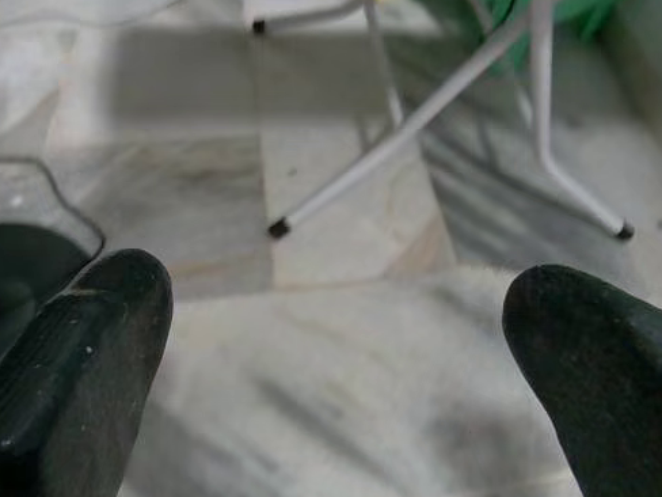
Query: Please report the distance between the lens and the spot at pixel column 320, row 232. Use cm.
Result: 87.3
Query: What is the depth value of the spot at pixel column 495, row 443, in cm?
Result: 76.5
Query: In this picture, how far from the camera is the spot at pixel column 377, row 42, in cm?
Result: 91.1
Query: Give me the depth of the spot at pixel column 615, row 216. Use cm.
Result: 91.3
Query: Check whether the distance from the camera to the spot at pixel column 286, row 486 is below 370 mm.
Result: No.
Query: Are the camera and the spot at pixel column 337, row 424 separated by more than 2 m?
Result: No.
